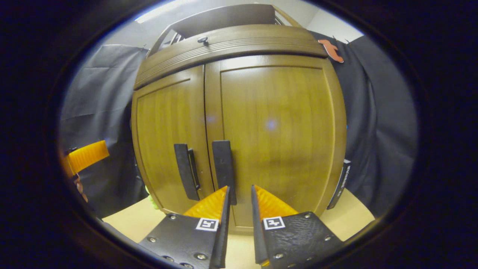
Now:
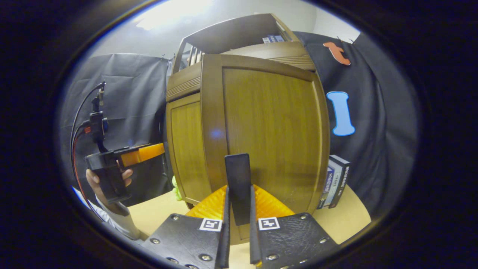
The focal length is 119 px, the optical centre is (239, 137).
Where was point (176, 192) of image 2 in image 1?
[151, 200]
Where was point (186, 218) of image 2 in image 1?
on the gripper
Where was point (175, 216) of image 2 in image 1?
on the gripper
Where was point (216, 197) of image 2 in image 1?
on the gripper
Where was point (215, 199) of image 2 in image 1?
on the gripper
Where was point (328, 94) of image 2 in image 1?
hidden
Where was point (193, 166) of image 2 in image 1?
[164, 173]
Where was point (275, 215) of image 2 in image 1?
on the gripper
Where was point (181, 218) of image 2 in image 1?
on the gripper
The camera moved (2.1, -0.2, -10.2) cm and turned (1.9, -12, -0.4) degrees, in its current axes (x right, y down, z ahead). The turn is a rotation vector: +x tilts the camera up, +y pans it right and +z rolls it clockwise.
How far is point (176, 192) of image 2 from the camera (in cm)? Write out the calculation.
In image 1: (151, 200)
Lens distortion: too large to triangulate
Depth by eye: about 56.5 cm
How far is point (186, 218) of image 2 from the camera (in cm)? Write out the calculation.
In image 1: it moves with the camera, so can't triangulate
Depth by eye: about 6.2 cm
